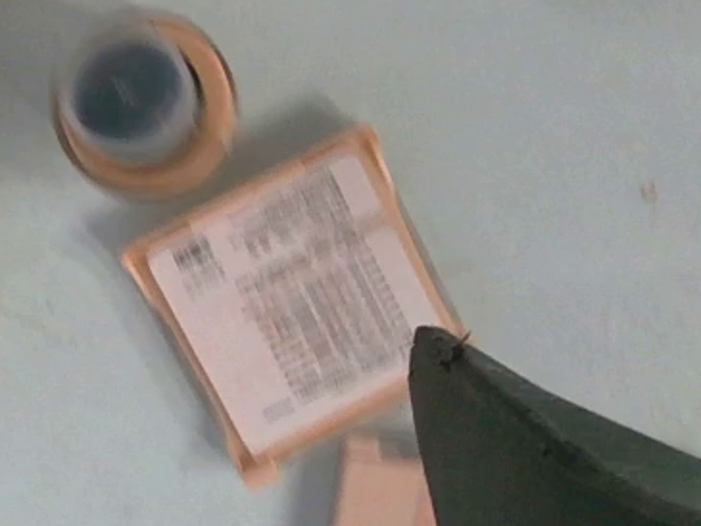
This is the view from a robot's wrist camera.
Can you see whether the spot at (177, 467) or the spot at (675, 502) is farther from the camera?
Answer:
spot at (177, 467)
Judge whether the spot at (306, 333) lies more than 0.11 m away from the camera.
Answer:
Yes
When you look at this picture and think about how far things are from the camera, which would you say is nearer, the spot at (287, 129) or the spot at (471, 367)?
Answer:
spot at (471, 367)
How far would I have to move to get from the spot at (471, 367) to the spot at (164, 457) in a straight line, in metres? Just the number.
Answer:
0.121
